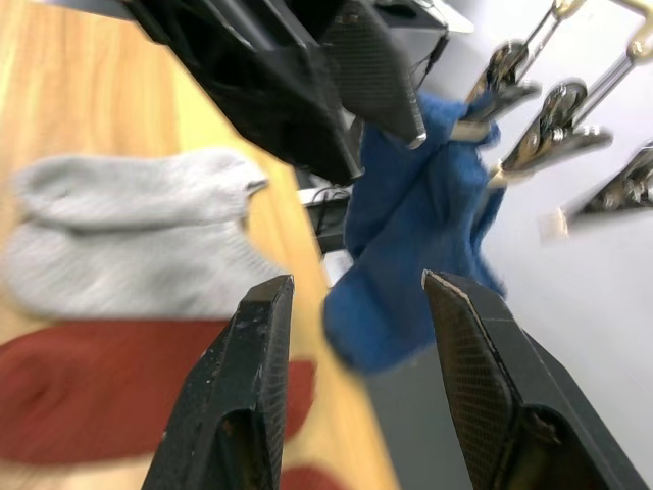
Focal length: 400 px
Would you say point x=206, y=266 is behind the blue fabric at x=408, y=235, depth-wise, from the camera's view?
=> yes
